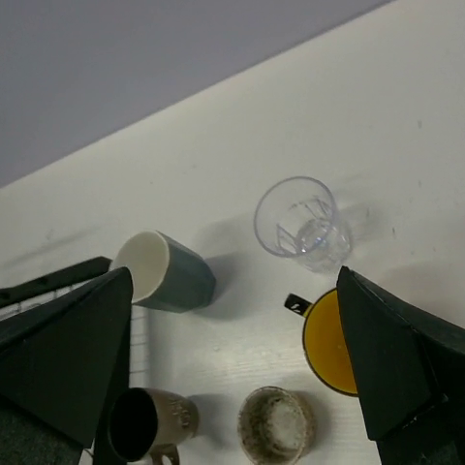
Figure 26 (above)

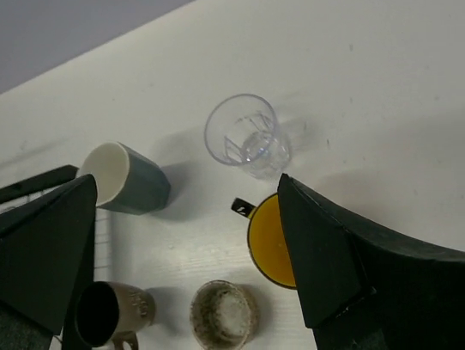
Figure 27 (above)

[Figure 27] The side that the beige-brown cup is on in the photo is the left.
